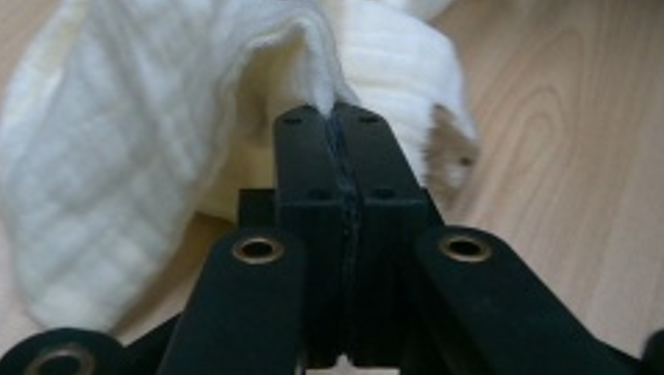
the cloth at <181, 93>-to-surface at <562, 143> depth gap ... 8.5 cm
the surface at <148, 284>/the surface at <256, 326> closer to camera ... the surface at <256, 326>
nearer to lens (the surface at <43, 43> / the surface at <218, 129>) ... the surface at <218, 129>
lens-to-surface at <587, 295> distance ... 19.4 cm
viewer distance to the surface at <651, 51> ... 25.7 cm
